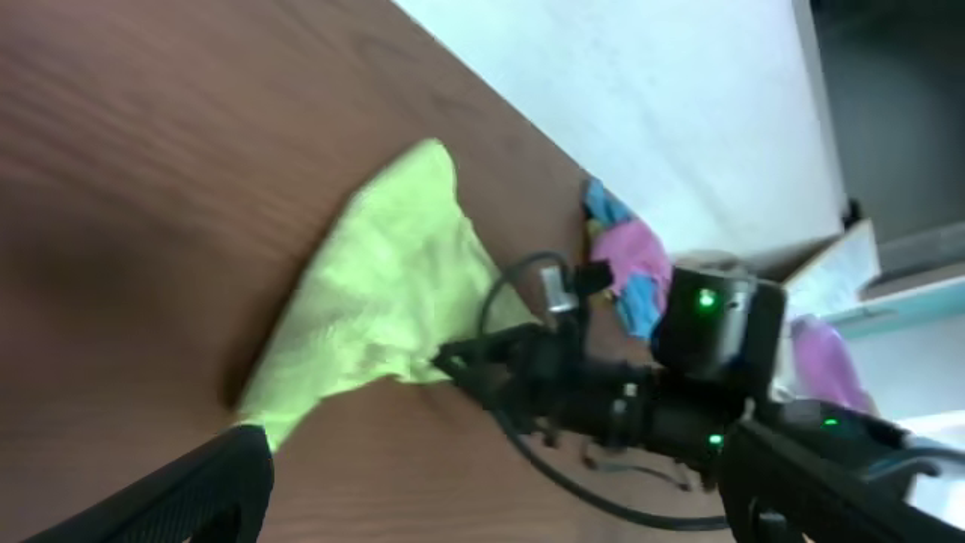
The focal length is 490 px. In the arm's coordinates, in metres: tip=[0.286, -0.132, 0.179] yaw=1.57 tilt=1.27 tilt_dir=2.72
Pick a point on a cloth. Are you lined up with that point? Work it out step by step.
Cloth: at (383, 287)
Going straight down, the gripper lands at: (92, 521)
Gap right in the image ≈ 0.104 m
Gap up in the image ≈ 0.153 m
Image right, in the arm's axes = (cos(yaw), sin(yaw)) = (cos(1.57), sin(1.57)) = (0.001, 1.000)
Image up, in the arm's axes = (-sin(yaw), cos(yaw)) = (-1.000, 0.001)
Move = gap right × image right + gap up × image up = 0.104 × (0.001, 1.000) + 0.153 × (-1.000, 0.001) = (-0.153, 0.104) m
Goal = tip + move = (0.286, -0.132) + (-0.153, 0.104) = (0.133, -0.028) m
Length of the move = √((-0.153)² + 0.104²) = 0.185 m
Lined up (within 0.02 m)? 0.185 ≥ 0.02, so no
